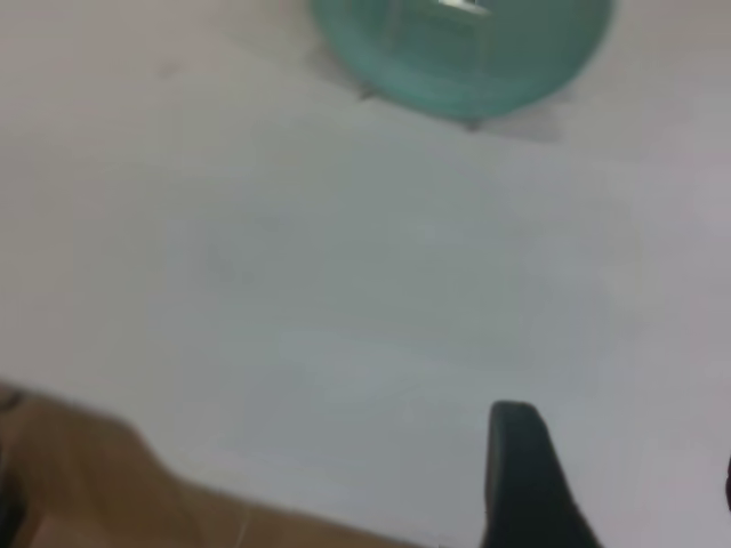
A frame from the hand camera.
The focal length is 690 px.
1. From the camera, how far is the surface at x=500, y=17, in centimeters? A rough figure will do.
Around 50 cm
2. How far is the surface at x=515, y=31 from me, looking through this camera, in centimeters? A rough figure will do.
Around 50 cm
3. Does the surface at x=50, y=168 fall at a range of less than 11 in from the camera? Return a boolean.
False
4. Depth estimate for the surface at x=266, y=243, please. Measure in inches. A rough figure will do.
Around 18 in
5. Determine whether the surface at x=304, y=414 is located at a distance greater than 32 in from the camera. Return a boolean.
False
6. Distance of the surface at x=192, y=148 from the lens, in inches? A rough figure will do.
Around 19 in
